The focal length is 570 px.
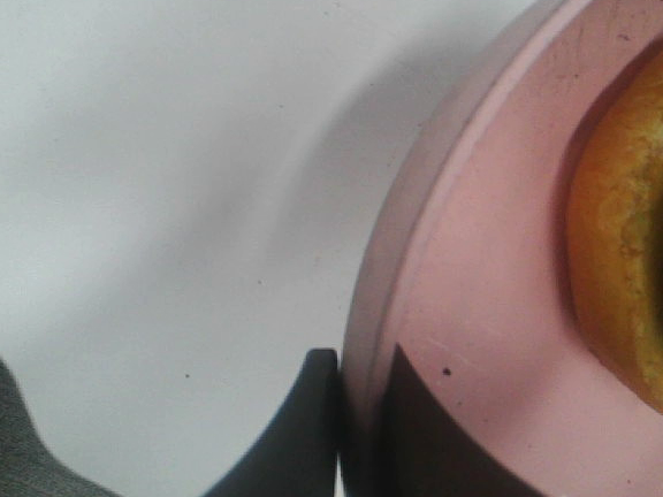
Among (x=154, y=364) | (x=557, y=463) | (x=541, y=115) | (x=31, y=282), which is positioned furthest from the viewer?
(x=154, y=364)

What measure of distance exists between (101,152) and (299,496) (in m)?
0.148

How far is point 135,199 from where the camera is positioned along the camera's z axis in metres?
0.195

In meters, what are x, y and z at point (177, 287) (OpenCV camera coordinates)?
(-0.055, 0.014, 0.210)

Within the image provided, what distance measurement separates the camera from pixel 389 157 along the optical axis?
231 mm

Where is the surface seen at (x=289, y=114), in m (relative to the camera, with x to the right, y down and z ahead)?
(-0.015, -0.049, 0.209)

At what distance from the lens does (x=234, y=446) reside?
23.7 cm

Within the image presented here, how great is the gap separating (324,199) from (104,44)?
92 millimetres

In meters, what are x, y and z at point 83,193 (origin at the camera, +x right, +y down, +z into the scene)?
(-0.080, -0.018, 0.187)

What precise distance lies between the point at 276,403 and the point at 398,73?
142mm

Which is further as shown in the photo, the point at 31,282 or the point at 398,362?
the point at 31,282

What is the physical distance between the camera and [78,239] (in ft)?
0.627

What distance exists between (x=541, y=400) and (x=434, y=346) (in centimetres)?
3.6

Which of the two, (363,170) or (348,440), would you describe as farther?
(363,170)

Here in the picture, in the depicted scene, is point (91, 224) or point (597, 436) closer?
point (597, 436)

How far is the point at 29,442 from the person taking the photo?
0.660 feet

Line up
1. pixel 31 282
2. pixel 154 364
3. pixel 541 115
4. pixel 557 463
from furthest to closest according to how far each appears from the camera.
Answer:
pixel 154 364, pixel 31 282, pixel 557 463, pixel 541 115

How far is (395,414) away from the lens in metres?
0.089

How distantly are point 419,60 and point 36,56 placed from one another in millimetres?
133

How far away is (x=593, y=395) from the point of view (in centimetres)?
14.5

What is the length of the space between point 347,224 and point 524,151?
11.6cm

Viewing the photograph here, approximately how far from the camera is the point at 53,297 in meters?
0.193

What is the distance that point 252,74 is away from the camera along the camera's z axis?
0.653 feet
